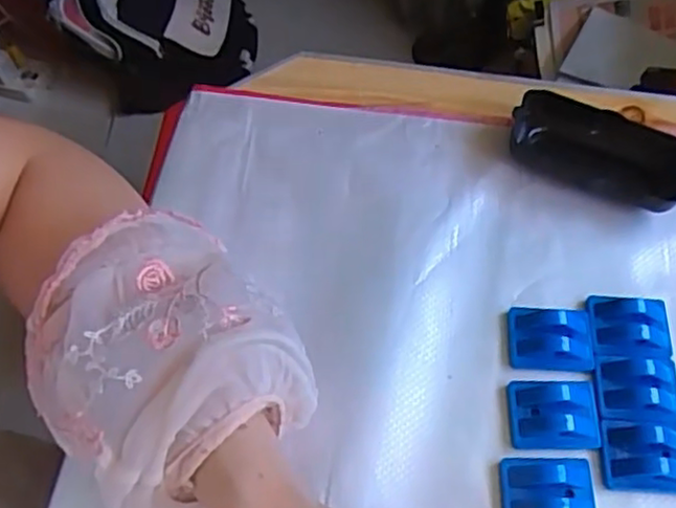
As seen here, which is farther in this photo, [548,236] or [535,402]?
[548,236]

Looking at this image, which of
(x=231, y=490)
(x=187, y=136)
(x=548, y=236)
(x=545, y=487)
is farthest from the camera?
(x=187, y=136)

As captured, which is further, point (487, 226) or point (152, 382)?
point (487, 226)

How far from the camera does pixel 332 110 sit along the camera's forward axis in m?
0.46

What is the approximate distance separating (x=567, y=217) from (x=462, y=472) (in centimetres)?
16.7

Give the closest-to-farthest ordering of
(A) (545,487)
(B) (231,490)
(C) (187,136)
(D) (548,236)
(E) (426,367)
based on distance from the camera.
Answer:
1. (B) (231,490)
2. (A) (545,487)
3. (E) (426,367)
4. (D) (548,236)
5. (C) (187,136)

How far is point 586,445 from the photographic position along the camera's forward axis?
34.6 centimetres

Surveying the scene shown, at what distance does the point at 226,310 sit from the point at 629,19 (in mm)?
1047

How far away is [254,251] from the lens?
1.312ft

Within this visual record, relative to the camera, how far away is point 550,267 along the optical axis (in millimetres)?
402

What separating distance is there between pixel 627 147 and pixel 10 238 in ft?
1.16

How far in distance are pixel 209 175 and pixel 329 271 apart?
4.03 inches

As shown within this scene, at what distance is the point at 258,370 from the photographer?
0.984 ft

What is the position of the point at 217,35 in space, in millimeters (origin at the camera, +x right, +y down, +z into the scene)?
(-242, -445, 1433)

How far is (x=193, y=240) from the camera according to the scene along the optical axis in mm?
351

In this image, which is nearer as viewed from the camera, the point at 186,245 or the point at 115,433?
the point at 115,433

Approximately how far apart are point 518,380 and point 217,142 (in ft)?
0.77

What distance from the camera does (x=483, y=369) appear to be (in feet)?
1.22

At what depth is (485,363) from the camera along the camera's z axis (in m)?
0.37

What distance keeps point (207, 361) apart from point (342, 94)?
9.38 inches

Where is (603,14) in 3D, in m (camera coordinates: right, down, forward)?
(0.441, -0.398, 1.114)

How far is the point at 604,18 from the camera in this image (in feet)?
3.66

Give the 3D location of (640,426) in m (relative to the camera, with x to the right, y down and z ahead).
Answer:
(0.152, 0.086, 0.344)
